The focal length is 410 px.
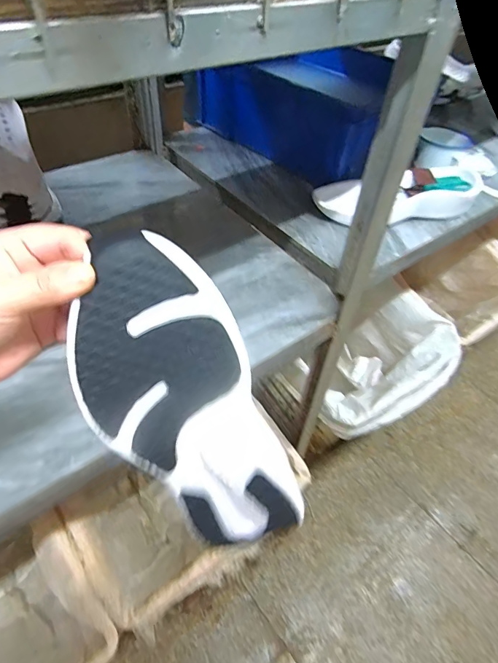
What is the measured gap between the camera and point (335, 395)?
1.163m

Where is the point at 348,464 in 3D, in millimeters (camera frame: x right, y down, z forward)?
(358, 481, 1468)

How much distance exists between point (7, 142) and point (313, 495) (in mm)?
1301

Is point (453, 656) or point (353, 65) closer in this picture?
point (353, 65)

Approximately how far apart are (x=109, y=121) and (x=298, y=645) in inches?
70.32

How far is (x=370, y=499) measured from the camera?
1438mm

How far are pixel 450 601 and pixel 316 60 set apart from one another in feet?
5.029

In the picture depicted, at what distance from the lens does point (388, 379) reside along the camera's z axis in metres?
1.189

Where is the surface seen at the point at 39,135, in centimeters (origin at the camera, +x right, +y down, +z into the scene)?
(-73.7, -68.8, 143.8)

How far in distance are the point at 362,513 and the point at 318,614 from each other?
0.373 m

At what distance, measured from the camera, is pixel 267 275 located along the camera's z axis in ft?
2.211

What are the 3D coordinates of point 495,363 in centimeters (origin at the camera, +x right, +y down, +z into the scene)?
(115.3, 14.9, 190.5)

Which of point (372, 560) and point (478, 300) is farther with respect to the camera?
point (478, 300)

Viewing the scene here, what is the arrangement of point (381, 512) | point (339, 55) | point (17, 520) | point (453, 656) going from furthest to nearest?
point (381, 512) → point (453, 656) → point (339, 55) → point (17, 520)

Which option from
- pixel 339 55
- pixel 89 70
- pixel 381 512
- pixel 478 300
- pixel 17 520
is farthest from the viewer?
pixel 478 300

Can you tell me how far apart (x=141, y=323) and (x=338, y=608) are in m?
1.283

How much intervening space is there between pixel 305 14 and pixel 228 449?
29.8cm

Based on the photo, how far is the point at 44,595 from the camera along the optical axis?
98.9 centimetres

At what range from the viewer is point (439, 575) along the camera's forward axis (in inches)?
51.05

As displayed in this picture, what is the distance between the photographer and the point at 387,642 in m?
1.114

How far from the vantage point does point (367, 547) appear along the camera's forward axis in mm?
1299

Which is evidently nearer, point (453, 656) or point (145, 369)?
point (145, 369)

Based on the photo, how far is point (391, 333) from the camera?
52.95 inches
